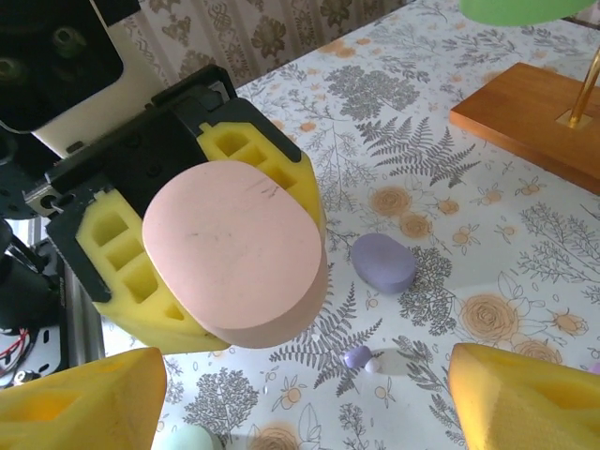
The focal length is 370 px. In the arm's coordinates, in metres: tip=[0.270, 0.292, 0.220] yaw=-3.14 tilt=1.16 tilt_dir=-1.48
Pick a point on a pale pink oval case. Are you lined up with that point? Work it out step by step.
Pale pink oval case: pixel (234, 225)
Spot straight below the gripper: below the picture
Offset right in the picture ~ -0.014 m
Offset up in the picture ~ 0.029 m
Picture right, in the arm's axes = (cos(yaw), sin(yaw)) = (cos(-3.14), sin(-3.14)) = (-1.000, -0.002)
Picture up, in the arm's axes = (-sin(yaw), cos(yaw)) = (0.002, -1.000)
Move = offset right * picture right + offset up * picture up = -0.014 * (-1.000, -0.002) + 0.029 * (0.002, -1.000) = (0.014, -0.029) m
Target = tip + move = (0.270, 0.292) + (0.014, -0.029) = (0.284, 0.263) m
Distance to move = sqrt(0.014**2 + (-0.029)**2) = 0.032 m
Lined up (within 0.02 m)? 0.032 >= 0.02, so no
